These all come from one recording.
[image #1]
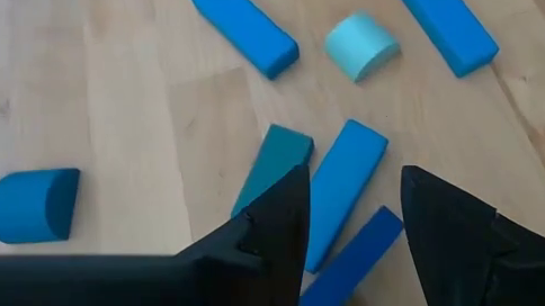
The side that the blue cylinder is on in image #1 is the left.
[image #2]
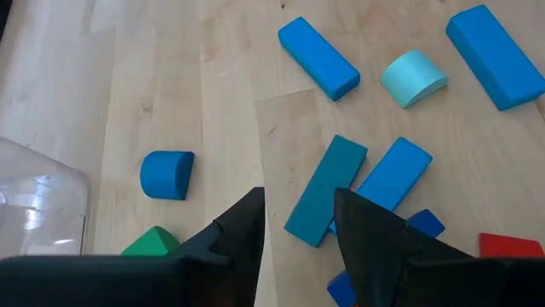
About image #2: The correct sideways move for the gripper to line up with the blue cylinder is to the left.
